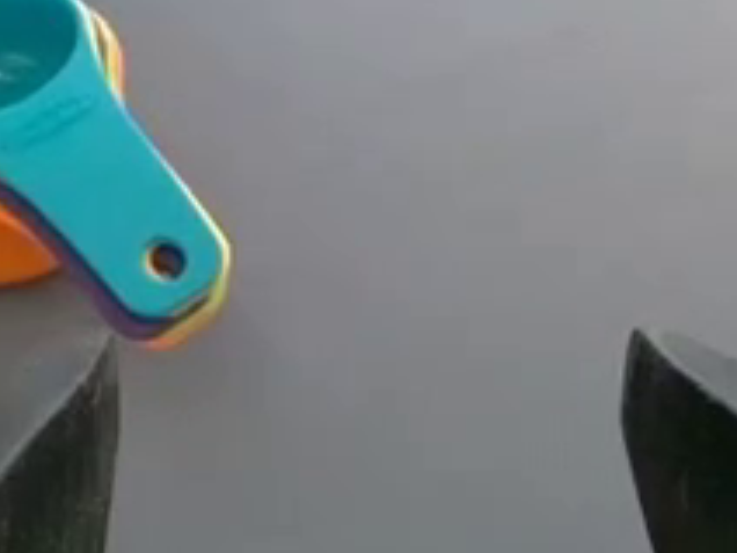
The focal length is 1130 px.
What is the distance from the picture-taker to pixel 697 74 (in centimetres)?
38.8

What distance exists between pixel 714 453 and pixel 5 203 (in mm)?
228

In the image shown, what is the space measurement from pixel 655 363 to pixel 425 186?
0.26 m

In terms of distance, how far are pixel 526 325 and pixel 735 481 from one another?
0.784 feet

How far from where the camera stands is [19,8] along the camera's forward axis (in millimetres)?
315

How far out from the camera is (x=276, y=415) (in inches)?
12.13

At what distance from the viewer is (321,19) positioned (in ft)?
1.34

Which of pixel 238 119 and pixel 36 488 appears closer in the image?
pixel 36 488

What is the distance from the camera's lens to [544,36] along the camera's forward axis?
40.1cm

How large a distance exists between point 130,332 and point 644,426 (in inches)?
7.93

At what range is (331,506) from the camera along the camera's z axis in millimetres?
292

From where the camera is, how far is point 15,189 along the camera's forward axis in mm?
278

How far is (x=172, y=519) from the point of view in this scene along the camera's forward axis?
0.29 meters

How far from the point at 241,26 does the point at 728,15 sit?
0.17 m

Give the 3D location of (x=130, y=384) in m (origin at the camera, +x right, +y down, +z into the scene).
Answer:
(-0.066, 0.030, 0.313)

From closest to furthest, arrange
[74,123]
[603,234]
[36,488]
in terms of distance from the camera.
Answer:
[36,488] < [74,123] < [603,234]

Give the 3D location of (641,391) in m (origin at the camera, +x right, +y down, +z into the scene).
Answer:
(0.025, 0.010, 0.106)

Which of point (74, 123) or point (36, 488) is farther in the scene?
point (74, 123)

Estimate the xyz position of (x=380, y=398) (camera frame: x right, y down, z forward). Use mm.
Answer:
(3, 33, 311)

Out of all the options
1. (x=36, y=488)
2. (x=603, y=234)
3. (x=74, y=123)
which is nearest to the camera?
(x=36, y=488)

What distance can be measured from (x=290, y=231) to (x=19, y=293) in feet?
0.27

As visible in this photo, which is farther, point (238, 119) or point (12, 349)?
point (238, 119)

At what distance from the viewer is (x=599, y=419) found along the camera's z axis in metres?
0.31
